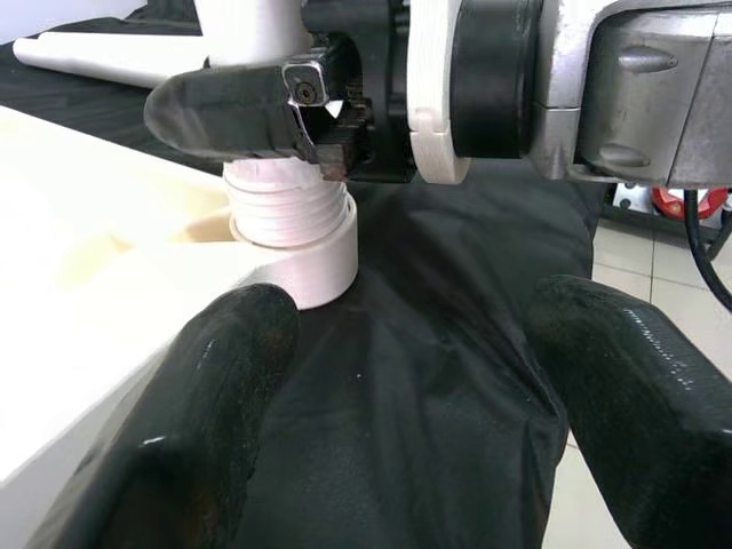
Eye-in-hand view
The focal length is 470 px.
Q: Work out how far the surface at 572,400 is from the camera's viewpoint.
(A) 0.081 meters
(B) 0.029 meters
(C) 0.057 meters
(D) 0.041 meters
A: (A) 0.081 meters
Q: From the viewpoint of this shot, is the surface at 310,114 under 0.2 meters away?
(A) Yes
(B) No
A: (A) Yes
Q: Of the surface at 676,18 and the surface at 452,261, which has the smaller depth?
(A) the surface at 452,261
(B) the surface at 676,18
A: (B) the surface at 676,18
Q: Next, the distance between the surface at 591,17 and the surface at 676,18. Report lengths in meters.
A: 0.015 meters.
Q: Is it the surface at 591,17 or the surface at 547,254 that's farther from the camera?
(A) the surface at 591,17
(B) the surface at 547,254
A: (B) the surface at 547,254
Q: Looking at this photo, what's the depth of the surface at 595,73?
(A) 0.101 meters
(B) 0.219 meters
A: (A) 0.101 meters
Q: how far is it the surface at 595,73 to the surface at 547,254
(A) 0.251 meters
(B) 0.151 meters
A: (B) 0.151 meters
